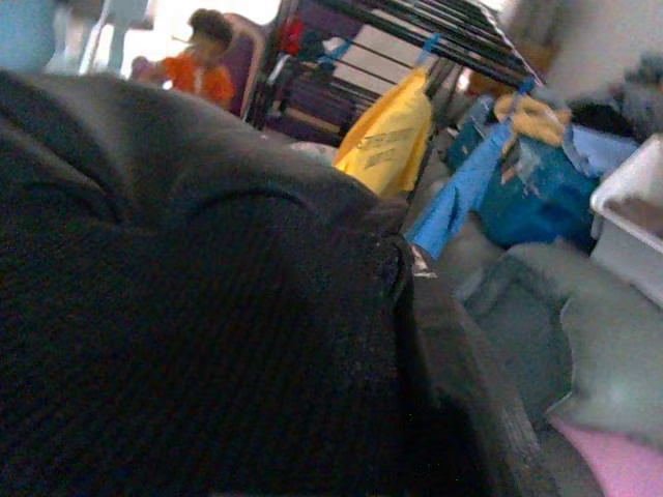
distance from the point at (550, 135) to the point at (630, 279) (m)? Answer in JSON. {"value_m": 0.417}
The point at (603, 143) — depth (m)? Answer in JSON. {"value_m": 1.035}
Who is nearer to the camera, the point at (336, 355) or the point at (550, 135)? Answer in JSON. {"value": "point at (336, 355)"}
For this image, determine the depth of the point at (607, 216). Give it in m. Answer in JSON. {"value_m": 0.920}
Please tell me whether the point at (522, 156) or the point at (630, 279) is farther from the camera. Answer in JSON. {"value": "point at (522, 156)"}
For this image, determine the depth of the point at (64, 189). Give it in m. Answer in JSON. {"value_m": 0.080}
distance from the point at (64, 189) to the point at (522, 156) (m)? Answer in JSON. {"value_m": 1.146}
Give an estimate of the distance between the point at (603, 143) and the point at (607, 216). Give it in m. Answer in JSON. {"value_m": 0.233}
